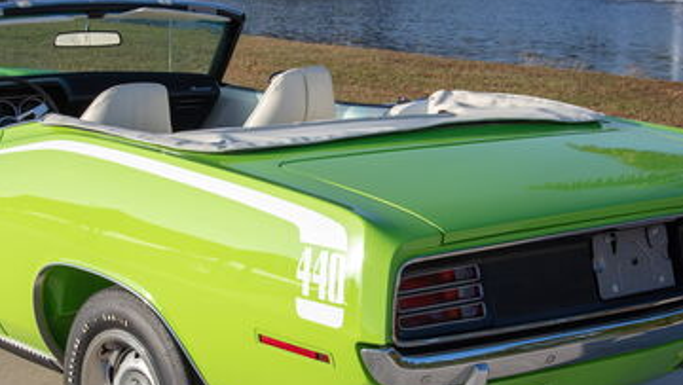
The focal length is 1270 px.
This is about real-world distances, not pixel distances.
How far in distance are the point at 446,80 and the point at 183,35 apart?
32.4 feet

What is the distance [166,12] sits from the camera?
5039mm

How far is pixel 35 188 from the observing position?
3.63 metres

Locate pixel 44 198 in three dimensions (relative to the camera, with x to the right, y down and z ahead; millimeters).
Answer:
(-848, 16, 3593)

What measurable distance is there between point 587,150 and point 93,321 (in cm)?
153

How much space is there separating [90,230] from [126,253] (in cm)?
18

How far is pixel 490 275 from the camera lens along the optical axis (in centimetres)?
305

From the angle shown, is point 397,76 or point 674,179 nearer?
point 674,179

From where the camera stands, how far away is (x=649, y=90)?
14173 millimetres

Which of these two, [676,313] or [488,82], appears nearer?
[676,313]

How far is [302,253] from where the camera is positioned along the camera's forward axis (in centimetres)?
293

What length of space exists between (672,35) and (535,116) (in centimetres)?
2312

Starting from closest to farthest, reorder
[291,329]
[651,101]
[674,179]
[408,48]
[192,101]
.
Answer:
[291,329]
[674,179]
[192,101]
[651,101]
[408,48]

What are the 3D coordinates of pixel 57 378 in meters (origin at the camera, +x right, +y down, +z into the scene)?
(-1.05, 0.69, 4.65)

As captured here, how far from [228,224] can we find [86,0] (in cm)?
207

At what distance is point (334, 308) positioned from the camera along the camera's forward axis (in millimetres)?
2855

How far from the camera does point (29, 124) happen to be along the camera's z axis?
3.79 m

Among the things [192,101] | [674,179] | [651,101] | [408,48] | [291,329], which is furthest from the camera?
[408,48]

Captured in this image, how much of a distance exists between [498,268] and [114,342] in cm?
111

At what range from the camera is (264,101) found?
14.6 ft

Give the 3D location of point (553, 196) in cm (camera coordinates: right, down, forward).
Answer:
(53, 1, 325)

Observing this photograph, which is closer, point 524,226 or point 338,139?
point 524,226

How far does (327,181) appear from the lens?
10.5ft
